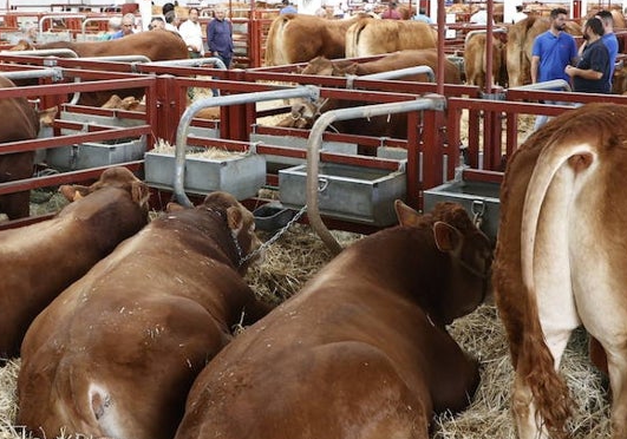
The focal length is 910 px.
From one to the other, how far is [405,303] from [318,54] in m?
9.62

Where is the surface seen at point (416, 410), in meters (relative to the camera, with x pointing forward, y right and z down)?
(3.33, 0.37, 0.68)

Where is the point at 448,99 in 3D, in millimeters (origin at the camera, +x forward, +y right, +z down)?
(5019, 755, -672)

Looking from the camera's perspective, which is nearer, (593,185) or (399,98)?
(593,185)

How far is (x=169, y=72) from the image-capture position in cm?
745

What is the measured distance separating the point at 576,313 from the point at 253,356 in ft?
3.67

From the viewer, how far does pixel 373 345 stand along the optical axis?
3.44 metres

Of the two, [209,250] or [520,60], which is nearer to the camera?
[209,250]

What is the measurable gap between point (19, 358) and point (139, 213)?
1.05 metres

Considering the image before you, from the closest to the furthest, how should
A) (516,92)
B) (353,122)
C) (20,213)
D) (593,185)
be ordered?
(593,185) → (516,92) → (20,213) → (353,122)

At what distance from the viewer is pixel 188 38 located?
50.1ft

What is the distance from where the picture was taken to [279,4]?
28738 mm

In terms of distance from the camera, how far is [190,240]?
15.4ft

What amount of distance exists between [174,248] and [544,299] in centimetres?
217

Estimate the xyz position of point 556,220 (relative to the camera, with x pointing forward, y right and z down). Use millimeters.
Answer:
(2793, 755, 1)

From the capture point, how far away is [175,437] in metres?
3.36

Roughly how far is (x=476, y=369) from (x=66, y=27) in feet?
60.3

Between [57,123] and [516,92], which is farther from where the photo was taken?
[57,123]

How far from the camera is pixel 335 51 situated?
13285mm

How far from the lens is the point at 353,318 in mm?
3557

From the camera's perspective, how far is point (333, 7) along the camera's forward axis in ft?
78.9

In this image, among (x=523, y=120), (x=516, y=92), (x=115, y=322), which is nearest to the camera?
(x=115, y=322)

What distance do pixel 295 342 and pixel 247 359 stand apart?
0.59ft
